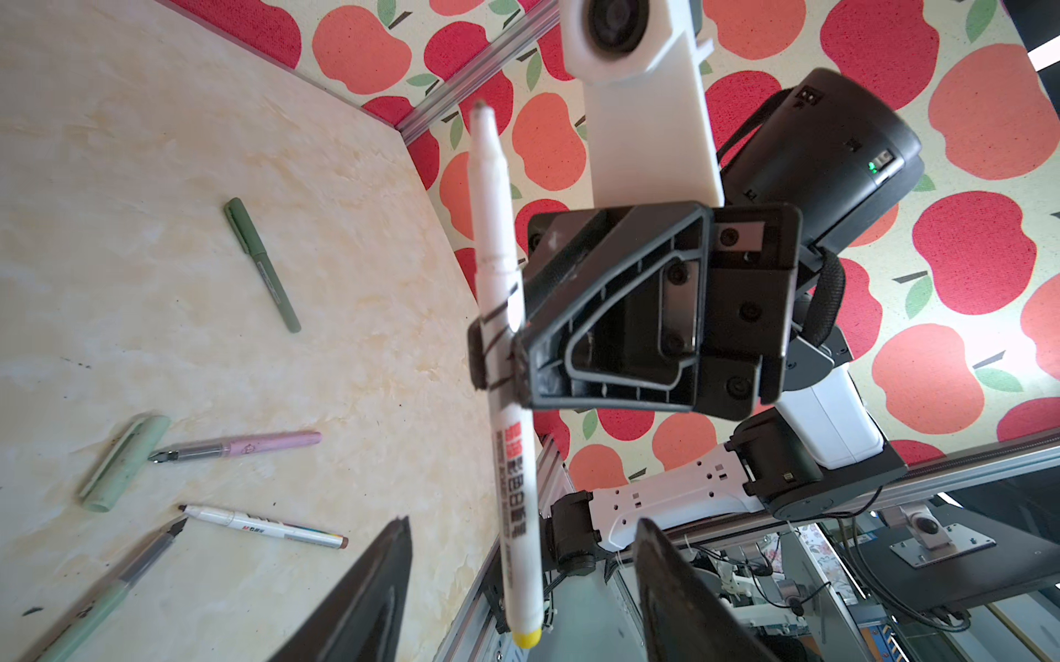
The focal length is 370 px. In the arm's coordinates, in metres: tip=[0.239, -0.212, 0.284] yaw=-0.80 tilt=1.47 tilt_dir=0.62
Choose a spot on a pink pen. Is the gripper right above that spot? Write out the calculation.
Pink pen: at (266, 442)
Where the gripper would land: (518, 537)
Offset right in the image ≈ 0.016 m, ignoring height (the point only appears left of the landing spot because of the viewpoint)
Offset up in the image ≈ 0.147 m
Image right, in the arm's axes = (cos(yaw), sin(yaw)) = (cos(-0.80), sin(-0.80)) = (0.697, -0.717)
Image up, in the arm's axes = (-sin(yaw), cos(yaw)) = (0.717, 0.697)
Move = offset right × image right + offset up × image up = 0.016 × (0.697, -0.717) + 0.147 × (0.717, 0.697) = (0.117, 0.091) m
Goal = tip + move = (0.239, -0.212) + (0.117, 0.091) = (0.356, -0.121) m
Distance to move = √(0.117² + 0.091²) = 0.148 m
Lined up (within 0.02 m)? 0.148 ≥ 0.02, so no
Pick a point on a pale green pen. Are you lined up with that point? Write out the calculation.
Pale green pen: at (94, 612)
Where the gripper would land: (518, 537)
Offset right in the image ≈ -0.015 m
Offset up in the image ≈ 0.029 m, ignoring height (the point only appears below the landing spot because of the viewpoint)
Image right, in the arm's axes = (cos(yaw), sin(yaw)) = (cos(-0.80), sin(-0.80)) = (0.697, -0.717)
Image up, in the arm's axes = (-sin(yaw), cos(yaw)) = (0.717, 0.697)
Move = offset right × image right + offset up × image up = -0.015 × (0.697, -0.717) + 0.029 × (0.717, 0.697) = (0.010, 0.031) m
Goal = tip + move = (0.239, -0.212) + (0.010, 0.031) = (0.249, -0.181) m
Distance to move = √(0.010² + 0.031²) = 0.033 m
Lined up (within 0.02 m)? 0.033 ≥ 0.02, so no
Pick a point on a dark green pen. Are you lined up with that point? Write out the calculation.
Dark green pen: at (237, 214)
Where the gripper would land: (518, 537)
Offset right in the image ≈ -0.119 m
Offset up in the image ≈ 0.312 m
Image right, in the arm's axes = (cos(yaw), sin(yaw)) = (cos(-0.80), sin(-0.80)) = (0.697, -0.717)
Image up, in the arm's axes = (-sin(yaw), cos(yaw)) = (0.717, 0.697)
Move = offset right × image right + offset up × image up = -0.119 × (0.697, -0.717) + 0.312 × (0.717, 0.697) = (0.141, 0.303) m
Goal = tip + move = (0.239, -0.212) + (0.141, 0.303) = (0.380, 0.091) m
Distance to move = √(0.141² + 0.303²) = 0.334 m
Lined up (within 0.02 m)? 0.334 ≥ 0.02, so no
